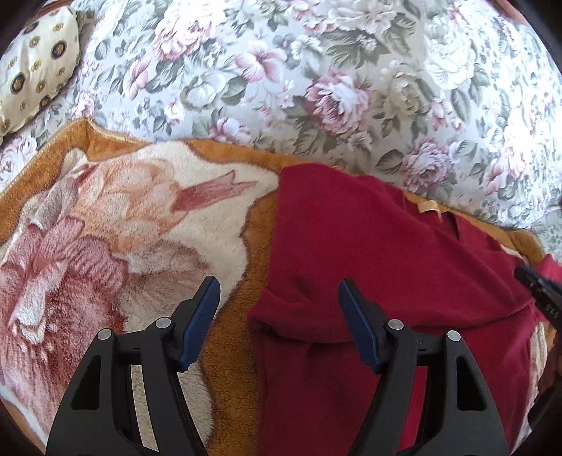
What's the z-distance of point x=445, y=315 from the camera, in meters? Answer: 0.135 metres from the camera.
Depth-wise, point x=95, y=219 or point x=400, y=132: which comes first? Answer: Point x=95, y=219 is nearer.
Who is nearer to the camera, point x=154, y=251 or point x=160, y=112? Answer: Point x=154, y=251, it seems.
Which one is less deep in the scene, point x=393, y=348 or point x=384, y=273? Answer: It's point x=393, y=348.
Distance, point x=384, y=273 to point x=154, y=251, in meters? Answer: My estimate is 0.186 metres.
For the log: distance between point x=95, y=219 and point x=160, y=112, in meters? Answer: They're about 0.188 metres apart.
